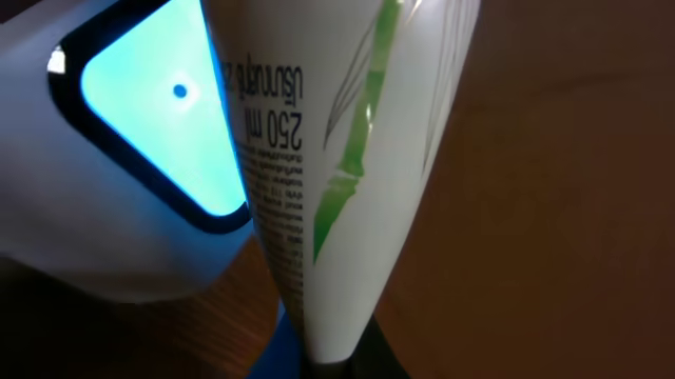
Checking the white tube located at (348, 158) against the point at (211, 101), the farther from the camera turns out to be the point at (211, 101).
The point at (215, 138) is more remote from the camera than the point at (328, 225) by 0.044 meters.
In camera coordinates, the point at (190, 330) has a depth of 0.164 meters.
